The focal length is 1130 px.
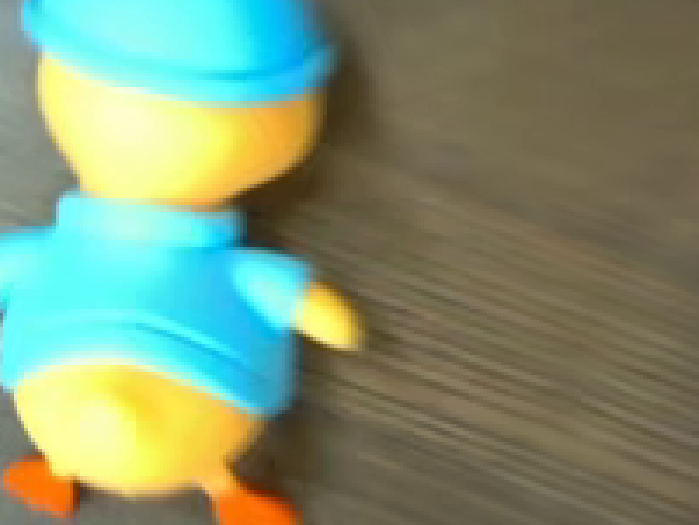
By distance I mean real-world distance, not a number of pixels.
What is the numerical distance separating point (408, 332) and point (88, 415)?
0.076 meters

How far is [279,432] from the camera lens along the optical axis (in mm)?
238

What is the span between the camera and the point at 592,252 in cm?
23.9

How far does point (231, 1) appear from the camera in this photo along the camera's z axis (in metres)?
0.189

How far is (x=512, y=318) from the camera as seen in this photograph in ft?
0.784

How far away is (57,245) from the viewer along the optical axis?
0.203 metres

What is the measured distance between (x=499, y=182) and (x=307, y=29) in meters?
0.058

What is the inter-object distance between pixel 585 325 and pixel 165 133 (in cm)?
9.9

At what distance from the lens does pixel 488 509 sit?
0.240m

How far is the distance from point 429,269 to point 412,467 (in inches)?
1.65

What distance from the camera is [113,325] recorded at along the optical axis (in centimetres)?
18.9

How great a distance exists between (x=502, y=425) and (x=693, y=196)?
0.199 ft

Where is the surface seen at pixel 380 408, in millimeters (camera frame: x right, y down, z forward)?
(6, 31, 238)

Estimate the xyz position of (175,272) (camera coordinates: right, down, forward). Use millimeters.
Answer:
(-31, 2, 198)

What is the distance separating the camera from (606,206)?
239 millimetres

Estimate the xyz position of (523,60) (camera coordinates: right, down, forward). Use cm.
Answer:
(3.4, -4.0, 23.7)

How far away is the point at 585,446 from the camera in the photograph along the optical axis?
240 millimetres
